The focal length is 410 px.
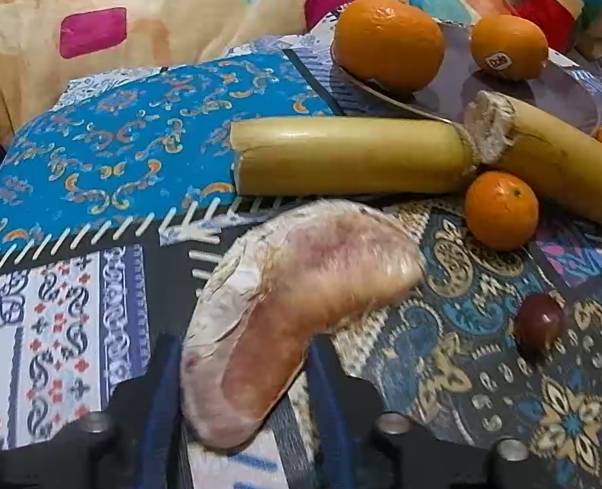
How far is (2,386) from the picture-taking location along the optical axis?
0.110 meters

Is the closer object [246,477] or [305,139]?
[246,477]

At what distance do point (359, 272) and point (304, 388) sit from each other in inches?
1.68

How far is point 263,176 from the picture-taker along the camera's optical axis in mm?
163

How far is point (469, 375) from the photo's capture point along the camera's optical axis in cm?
12.3

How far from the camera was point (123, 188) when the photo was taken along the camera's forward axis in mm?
184

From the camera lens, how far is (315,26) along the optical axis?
0.423m

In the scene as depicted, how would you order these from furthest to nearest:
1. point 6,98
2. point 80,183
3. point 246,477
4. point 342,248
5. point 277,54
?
point 6,98, point 277,54, point 80,183, point 342,248, point 246,477

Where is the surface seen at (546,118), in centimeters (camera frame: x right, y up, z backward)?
(10.8, 5.3, -14.7)

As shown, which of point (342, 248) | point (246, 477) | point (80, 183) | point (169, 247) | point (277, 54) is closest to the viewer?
point (246, 477)

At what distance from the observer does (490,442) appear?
0.349 ft

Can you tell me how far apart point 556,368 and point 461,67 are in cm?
23.4

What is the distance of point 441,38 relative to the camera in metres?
0.207

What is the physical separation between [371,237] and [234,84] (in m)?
0.165

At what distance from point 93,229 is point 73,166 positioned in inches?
2.34

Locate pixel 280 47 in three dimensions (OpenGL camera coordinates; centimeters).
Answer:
(-1.7, 21.6, -41.0)

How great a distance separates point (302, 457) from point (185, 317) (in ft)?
0.206

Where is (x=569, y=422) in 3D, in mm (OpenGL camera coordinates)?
(94, -59, -107)

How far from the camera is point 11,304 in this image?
0.135 meters

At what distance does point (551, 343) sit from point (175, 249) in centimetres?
14.7

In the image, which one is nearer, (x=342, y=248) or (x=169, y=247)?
(x=342, y=248)

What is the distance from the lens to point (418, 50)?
198 millimetres

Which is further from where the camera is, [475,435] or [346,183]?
[346,183]
